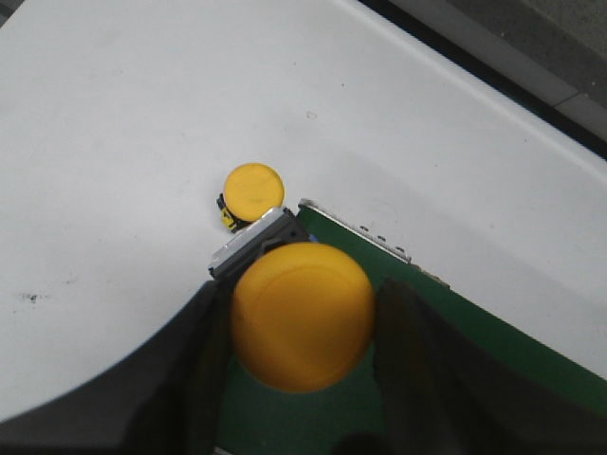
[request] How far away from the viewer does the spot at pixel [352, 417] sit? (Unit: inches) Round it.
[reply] The spot at pixel [352, 417] sits about 11 in away.
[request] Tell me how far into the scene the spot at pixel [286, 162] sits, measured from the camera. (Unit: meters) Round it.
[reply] It's about 0.37 m away.
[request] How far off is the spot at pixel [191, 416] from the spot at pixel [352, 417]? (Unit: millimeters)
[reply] approx 222 mm
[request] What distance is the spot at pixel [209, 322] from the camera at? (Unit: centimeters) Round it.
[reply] Maybe 10 cm.
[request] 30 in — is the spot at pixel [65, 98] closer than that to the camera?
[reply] yes
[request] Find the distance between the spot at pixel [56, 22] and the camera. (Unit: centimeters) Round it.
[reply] 36 cm or so.
